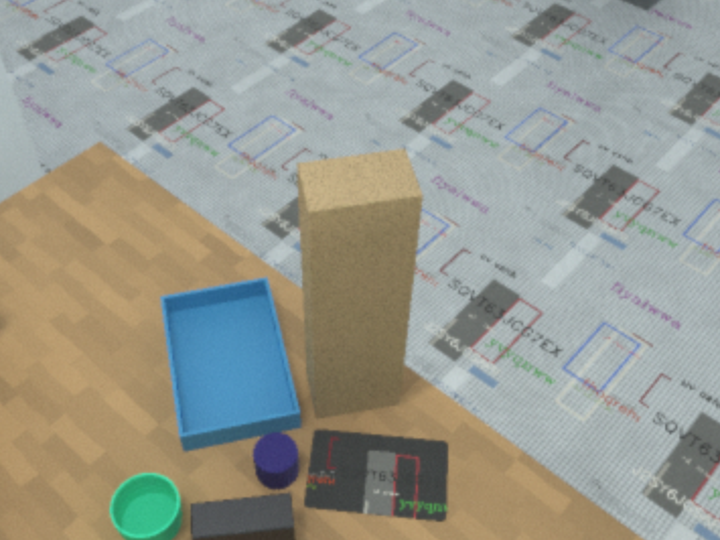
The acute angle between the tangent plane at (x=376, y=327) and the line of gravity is 0°.
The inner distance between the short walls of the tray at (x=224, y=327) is 10.8cm.
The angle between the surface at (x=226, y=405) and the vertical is 90°.
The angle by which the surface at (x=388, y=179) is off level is 0°.
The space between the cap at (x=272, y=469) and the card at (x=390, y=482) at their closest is 0.6cm.
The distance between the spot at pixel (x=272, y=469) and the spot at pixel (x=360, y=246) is 15.7cm.
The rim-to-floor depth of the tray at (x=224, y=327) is 1.6cm.
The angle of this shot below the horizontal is 50°.
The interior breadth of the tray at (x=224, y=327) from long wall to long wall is 7.1cm.
